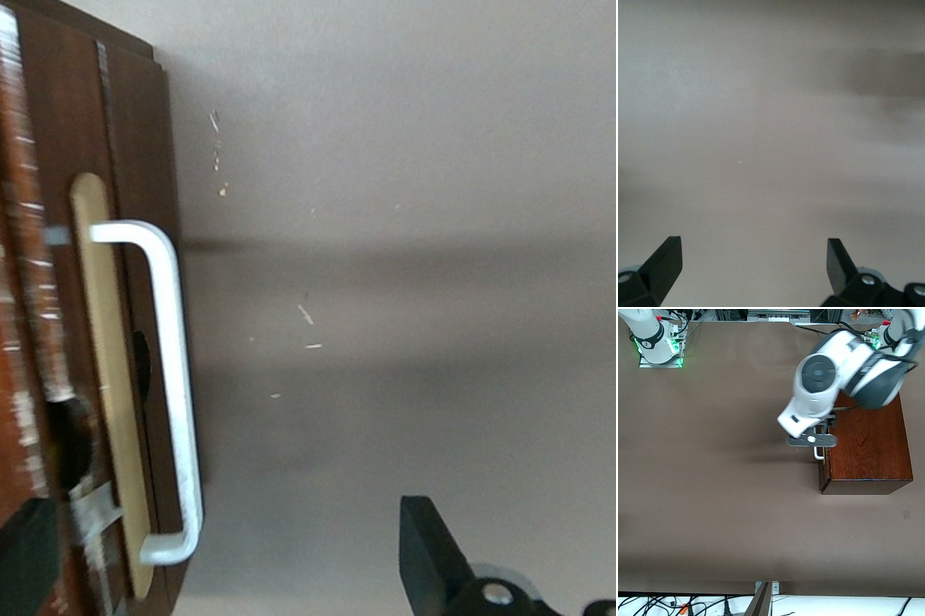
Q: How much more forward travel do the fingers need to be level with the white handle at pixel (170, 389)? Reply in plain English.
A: Along where the gripper points, the separation between its tips and the white handle at pixel (170, 389) is 3.5 inches.
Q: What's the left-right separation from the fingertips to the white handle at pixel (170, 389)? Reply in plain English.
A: Compared with the fingertips, the white handle at pixel (170, 389) sits off to the side by 1.2 inches left.
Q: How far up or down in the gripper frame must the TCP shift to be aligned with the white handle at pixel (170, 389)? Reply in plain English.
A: Relative to where the jaws point in the wrist view, the white handle at pixel (170, 389) is 0.5 inches up.
